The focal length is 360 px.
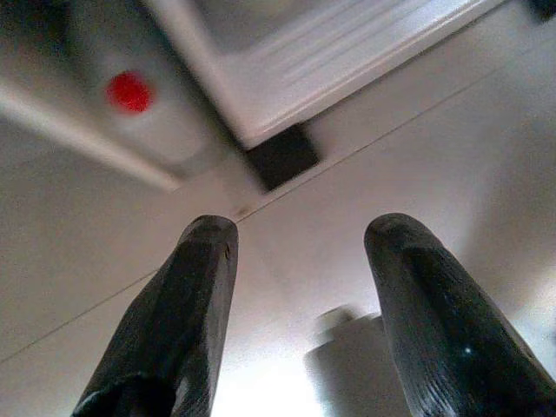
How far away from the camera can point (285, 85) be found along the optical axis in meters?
0.45

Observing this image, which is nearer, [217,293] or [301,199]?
[217,293]

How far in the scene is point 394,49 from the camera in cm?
51.0

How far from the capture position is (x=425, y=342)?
0.214ft

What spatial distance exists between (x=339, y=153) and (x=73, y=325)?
53.7 cm

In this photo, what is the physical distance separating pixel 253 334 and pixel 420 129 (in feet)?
1.42

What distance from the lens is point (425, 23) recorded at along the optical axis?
19.49 inches

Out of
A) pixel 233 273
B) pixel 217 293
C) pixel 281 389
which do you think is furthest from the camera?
pixel 281 389

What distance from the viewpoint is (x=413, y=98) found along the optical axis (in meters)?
0.57

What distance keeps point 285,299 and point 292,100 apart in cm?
30.4

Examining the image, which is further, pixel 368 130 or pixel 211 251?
pixel 368 130

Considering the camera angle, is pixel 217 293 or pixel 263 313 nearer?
pixel 217 293

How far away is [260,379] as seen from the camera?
545mm

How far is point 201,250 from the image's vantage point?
7.3 cm

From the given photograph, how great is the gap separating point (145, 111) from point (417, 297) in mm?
415

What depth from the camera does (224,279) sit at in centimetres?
7.7

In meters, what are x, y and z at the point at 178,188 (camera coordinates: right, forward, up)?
(-0.179, 0.620, 0.035)

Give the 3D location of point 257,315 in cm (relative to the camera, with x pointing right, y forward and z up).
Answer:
(-3.6, 56.4, -17.2)

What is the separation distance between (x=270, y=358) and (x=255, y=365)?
0.089 feet

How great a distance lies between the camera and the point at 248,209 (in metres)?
0.60

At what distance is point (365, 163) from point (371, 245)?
510 mm

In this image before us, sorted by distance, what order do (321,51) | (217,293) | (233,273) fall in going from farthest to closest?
(321,51)
(233,273)
(217,293)

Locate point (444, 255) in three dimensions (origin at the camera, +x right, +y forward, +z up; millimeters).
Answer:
(35, 74, -10)
